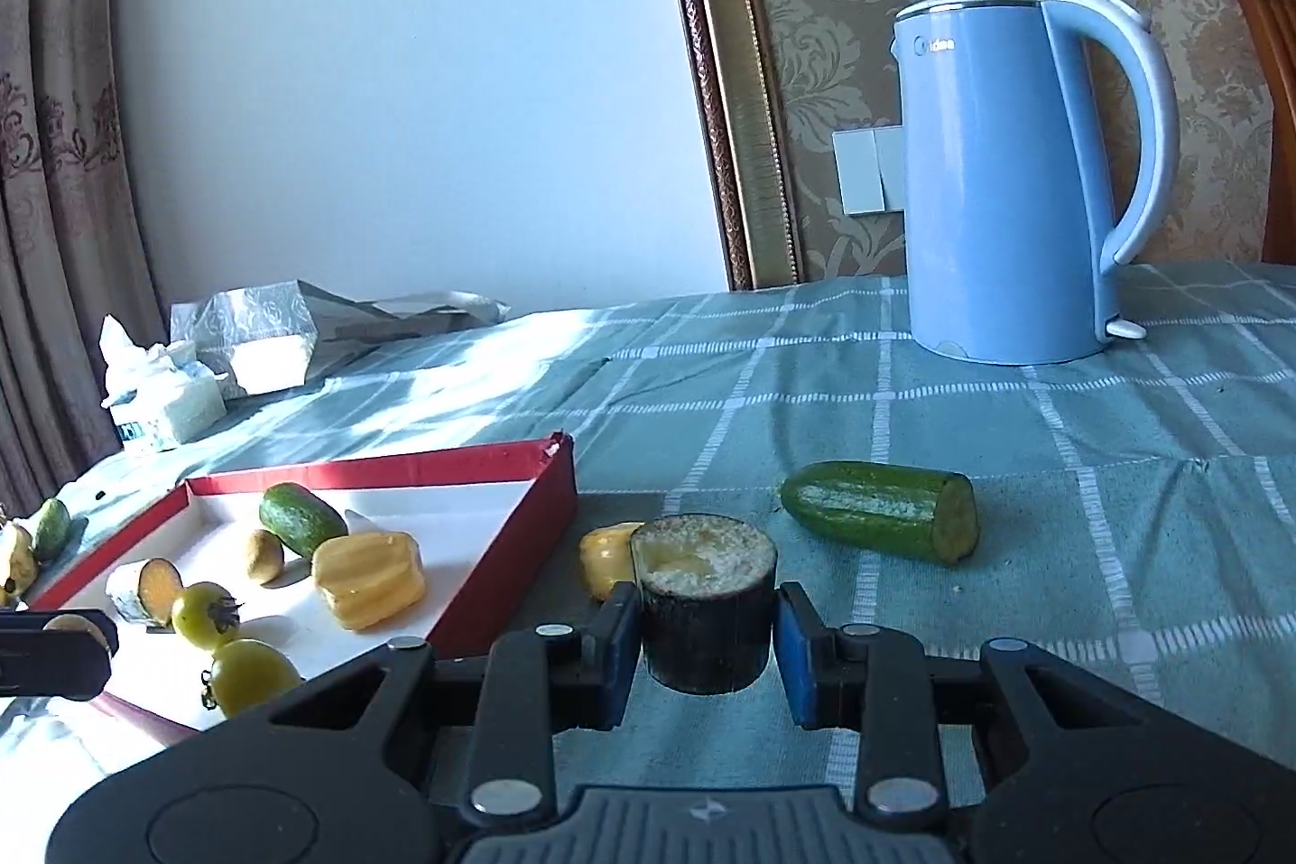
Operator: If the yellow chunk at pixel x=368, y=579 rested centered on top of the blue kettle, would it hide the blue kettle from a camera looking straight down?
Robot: No.
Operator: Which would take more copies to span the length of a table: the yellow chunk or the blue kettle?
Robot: The yellow chunk.
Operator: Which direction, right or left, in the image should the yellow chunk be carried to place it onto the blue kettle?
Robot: Right.
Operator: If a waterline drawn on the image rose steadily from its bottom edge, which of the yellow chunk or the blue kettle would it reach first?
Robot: The yellow chunk.
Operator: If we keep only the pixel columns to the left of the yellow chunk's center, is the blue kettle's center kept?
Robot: No.
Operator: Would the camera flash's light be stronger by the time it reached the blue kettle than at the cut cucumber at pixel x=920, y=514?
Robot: No.
